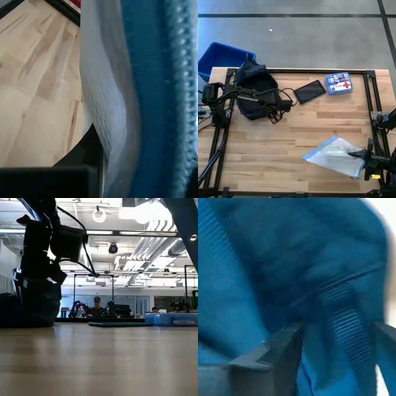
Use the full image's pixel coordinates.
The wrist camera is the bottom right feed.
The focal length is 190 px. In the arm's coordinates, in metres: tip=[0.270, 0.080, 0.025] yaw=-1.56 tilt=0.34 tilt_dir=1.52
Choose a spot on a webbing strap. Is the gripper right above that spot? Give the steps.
Webbing strap: pixel (348, 327)
Where the gripper would land: (338, 327)
Gap right in the picture ≈ 0.006 m
Gap up in the picture ≈ 0.001 m
Picture right, in the arm's axes = (cos(yaw), sin(yaw)) = (cos(-1.56), sin(-1.56)) = (0.011, -1.000)
Picture up, in the arm's axes = (-sin(yaw), cos(yaw)) = (1.000, 0.011)
Move = gap right * picture right + gap up * picture up = 0.006 * (0.011, -1.000) + 0.001 * (1.000, 0.011) = (0.001, -0.006) m
New position = tip + move = (0.270, 0.080) + (0.001, -0.006) = (0.271, 0.074) m
Distance to move = sqrt(0.001^2 + (-0.006)^2) = 0.006 m
Lined up (within 0.02 m)? 0.006 < 0.02, so yes
